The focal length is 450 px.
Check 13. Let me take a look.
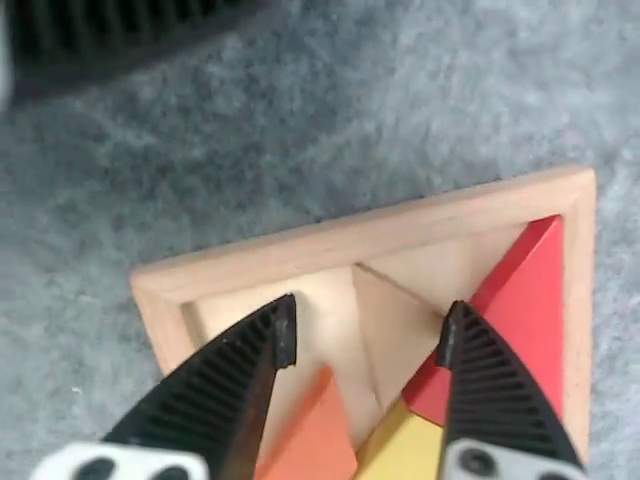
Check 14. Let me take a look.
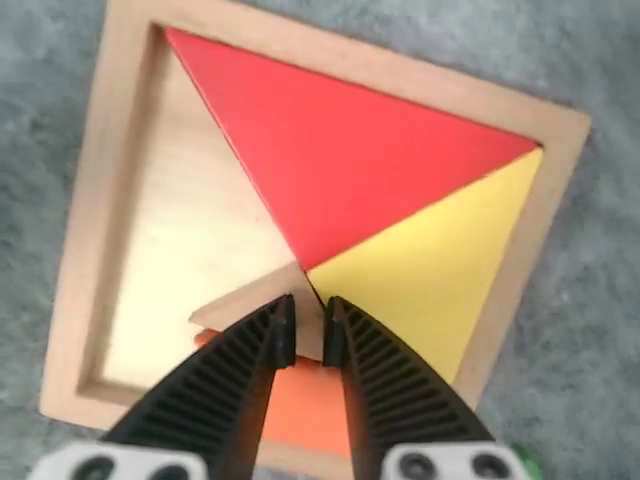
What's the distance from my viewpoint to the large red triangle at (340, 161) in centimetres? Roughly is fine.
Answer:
11
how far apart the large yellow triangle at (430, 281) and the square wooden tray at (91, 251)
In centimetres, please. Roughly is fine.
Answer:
9
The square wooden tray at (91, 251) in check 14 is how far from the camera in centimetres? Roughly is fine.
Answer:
12
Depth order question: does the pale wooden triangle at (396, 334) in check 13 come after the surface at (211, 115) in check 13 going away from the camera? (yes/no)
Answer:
Yes.
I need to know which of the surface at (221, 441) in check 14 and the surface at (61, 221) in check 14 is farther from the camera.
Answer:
surface at (61, 221) in check 14
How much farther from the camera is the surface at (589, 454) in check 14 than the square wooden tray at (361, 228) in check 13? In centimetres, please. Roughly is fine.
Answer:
2
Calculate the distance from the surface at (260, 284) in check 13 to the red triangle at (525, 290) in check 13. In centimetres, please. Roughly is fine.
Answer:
7
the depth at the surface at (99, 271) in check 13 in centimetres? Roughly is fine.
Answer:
11
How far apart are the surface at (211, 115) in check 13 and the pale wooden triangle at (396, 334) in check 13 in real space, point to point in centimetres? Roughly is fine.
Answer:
8
